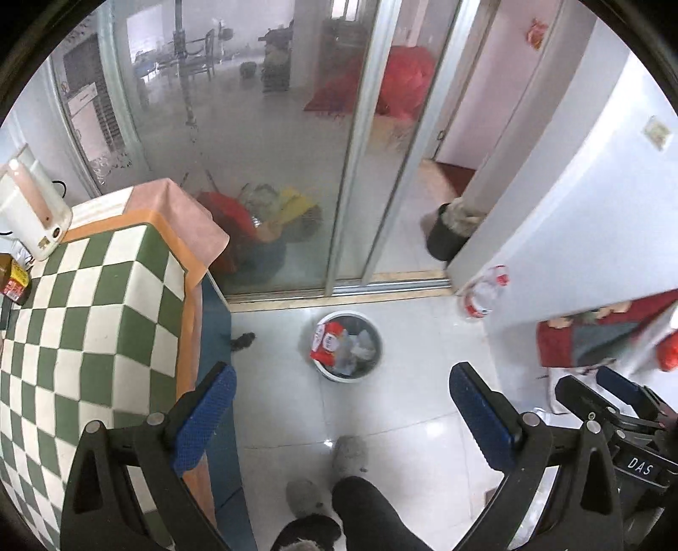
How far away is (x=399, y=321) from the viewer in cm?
118.6

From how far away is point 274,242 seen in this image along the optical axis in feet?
2.730

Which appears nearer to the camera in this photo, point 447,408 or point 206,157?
point 206,157

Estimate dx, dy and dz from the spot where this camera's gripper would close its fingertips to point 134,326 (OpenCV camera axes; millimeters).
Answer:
(-304, 21, 160)

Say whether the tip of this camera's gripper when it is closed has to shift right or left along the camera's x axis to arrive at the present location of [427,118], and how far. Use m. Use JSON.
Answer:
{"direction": "right", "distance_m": 0.206}

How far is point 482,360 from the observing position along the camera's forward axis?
1.144 metres

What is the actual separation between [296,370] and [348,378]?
30.8cm

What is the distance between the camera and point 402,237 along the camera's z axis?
1.445 m

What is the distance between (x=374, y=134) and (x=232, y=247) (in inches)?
22.70

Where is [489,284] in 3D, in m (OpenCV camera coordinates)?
(0.711, -0.020, 1.109)

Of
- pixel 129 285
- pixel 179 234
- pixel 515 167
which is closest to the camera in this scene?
pixel 129 285

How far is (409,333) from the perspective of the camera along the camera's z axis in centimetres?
116.2

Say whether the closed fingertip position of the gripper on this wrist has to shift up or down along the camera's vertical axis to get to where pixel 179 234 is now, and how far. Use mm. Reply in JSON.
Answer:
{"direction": "up", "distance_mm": 147}

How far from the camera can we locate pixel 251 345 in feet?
3.390

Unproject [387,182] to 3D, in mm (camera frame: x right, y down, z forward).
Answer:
(133, -307, 702)

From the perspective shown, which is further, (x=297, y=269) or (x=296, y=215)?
(x=297, y=269)

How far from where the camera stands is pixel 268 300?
114.0cm

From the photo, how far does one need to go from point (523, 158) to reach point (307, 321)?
1.239 m

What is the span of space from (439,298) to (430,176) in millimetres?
1106

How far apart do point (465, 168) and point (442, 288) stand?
1.465 meters

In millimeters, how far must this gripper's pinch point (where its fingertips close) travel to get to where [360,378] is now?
708

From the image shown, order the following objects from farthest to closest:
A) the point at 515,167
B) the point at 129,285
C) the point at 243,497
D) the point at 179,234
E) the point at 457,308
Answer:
the point at 457,308 > the point at 515,167 > the point at 243,497 > the point at 179,234 > the point at 129,285

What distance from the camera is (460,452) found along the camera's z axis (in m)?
0.910

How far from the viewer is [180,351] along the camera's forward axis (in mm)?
409

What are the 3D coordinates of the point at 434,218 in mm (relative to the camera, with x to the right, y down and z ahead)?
(608, -459, 1580)

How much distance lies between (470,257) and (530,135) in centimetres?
67.2

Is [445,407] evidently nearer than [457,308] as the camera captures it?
Yes
